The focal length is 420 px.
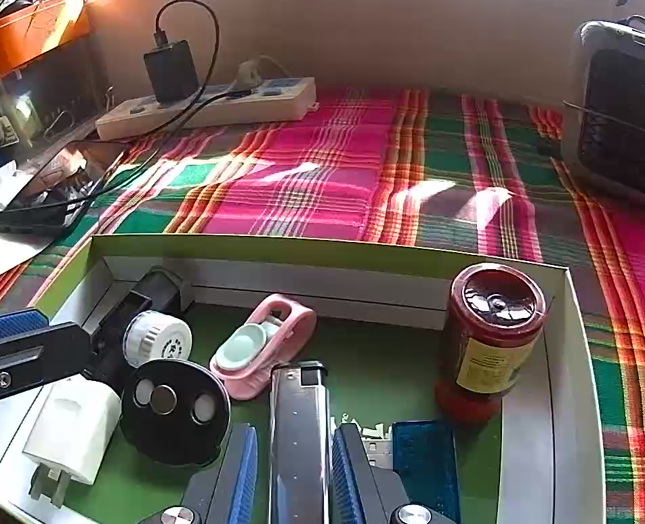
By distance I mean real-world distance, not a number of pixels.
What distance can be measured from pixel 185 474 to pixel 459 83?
0.47 m

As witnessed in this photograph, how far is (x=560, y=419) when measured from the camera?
0.14 m

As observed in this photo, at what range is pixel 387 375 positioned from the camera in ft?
0.55

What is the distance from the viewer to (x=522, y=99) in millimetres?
421

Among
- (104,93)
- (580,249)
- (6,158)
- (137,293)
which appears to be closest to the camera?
(137,293)

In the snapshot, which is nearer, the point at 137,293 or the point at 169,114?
the point at 137,293

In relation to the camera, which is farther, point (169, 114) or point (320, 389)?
point (169, 114)

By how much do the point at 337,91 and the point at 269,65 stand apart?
0.278ft

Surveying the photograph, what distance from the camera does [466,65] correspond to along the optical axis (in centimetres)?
42.2

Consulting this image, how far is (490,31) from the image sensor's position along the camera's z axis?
0.39 meters

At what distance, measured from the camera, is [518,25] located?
14.56 inches

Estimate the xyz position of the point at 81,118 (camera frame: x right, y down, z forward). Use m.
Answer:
(-0.367, -0.241, 0.552)

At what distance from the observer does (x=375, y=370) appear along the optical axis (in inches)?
6.63

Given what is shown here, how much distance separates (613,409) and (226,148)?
34.3cm

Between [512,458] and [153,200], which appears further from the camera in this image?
[153,200]

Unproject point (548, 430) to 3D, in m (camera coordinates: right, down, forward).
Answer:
(0.091, 0.062, 0.138)

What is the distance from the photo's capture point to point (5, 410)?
0.476 feet

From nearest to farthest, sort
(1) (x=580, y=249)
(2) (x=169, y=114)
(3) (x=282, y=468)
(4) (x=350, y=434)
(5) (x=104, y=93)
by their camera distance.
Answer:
(4) (x=350, y=434), (3) (x=282, y=468), (1) (x=580, y=249), (2) (x=169, y=114), (5) (x=104, y=93)

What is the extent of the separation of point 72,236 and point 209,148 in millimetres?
146

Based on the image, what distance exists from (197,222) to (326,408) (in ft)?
0.55

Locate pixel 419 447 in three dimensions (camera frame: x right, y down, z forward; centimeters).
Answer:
(3.3, 6.0, 12.6)

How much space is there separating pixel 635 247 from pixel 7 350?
337 mm

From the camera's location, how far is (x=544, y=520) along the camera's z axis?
0.11 m
